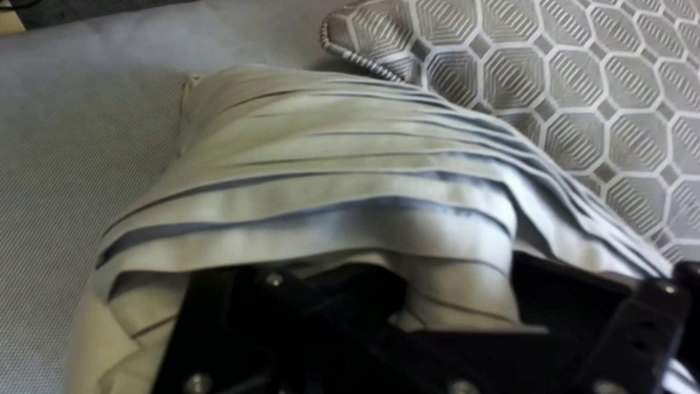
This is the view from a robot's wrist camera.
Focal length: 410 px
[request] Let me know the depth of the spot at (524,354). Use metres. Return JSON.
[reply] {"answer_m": 0.088}
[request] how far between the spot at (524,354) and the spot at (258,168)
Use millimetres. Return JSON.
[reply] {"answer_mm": 88}
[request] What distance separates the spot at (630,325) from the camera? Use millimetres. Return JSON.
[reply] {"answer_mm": 88}
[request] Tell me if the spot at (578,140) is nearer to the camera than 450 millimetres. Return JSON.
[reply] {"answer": true}
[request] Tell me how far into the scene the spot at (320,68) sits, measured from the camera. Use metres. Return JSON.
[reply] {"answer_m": 0.360}
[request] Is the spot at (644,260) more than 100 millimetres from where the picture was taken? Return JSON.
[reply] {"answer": true}
